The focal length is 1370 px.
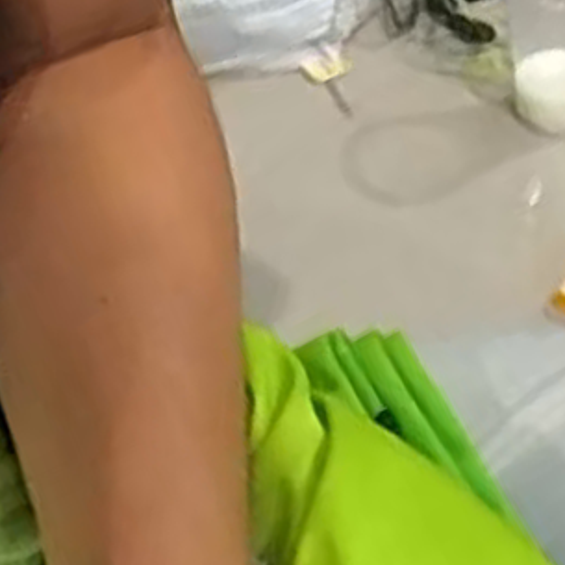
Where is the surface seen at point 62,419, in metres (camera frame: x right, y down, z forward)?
(-0.051, 0.032, 0.327)

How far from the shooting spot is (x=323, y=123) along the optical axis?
0.744 meters

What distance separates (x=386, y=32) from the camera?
78.6 centimetres

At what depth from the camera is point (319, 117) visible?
2.448 ft

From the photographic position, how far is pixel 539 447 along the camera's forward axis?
0.381 meters

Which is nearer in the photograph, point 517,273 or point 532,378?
point 532,378

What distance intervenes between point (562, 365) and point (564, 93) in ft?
1.104

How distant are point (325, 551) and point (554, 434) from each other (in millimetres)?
98

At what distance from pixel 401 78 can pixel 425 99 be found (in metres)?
0.019

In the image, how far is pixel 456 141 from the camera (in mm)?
740

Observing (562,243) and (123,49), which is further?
(562,243)

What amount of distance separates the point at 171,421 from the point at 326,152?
435 millimetres

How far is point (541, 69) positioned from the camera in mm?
715

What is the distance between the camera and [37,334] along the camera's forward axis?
1.120 feet

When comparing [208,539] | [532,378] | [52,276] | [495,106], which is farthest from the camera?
[495,106]

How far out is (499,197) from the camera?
0.714 meters

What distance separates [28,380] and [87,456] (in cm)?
4.2

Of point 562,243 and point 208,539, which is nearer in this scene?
point 208,539

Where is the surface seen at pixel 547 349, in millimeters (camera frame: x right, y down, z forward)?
(82, 21, 418)

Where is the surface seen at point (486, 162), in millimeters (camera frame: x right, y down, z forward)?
(110, -65, 730)

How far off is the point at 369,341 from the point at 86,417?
0.102 m

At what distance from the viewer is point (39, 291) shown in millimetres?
342

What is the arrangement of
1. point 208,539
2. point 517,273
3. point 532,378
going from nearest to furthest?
point 208,539, point 532,378, point 517,273
